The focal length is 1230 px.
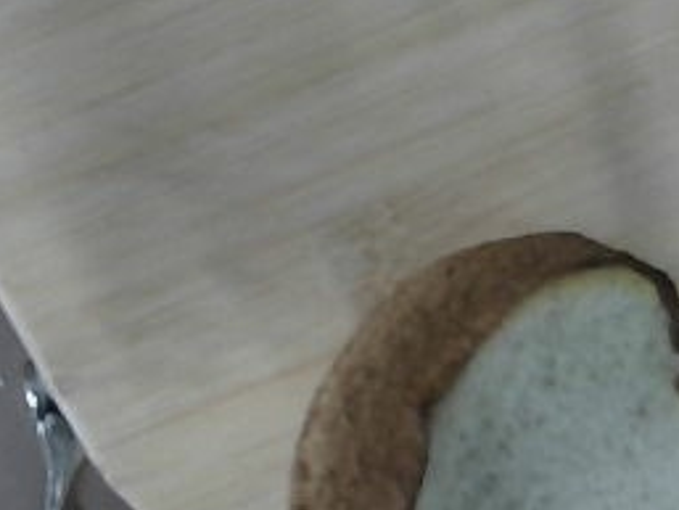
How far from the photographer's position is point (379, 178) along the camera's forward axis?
159 mm

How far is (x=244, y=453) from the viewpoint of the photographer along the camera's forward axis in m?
0.175

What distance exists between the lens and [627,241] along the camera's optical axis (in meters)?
0.171

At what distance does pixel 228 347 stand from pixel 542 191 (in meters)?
0.047

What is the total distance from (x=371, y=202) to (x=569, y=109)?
1.10 inches

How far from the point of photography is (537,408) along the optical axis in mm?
162

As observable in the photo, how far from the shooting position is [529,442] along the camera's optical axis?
0.162 metres

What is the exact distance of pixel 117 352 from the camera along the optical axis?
0.533 ft

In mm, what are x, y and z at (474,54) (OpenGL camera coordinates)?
(17, 25, -153)

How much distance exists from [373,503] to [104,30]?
0.062 metres

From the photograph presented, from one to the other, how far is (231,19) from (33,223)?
0.035 meters

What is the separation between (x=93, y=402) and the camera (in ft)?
0.543

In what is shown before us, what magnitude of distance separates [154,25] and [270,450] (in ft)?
0.212

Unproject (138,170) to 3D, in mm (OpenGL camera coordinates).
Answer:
(-25, 10, -151)

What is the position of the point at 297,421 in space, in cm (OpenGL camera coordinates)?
(-0.6, -2.4, -17.4)

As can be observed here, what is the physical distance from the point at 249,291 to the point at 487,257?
3.2 cm

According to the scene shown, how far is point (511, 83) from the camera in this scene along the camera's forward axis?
15.6 cm

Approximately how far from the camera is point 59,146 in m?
0.148

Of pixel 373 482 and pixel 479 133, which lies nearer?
pixel 373 482
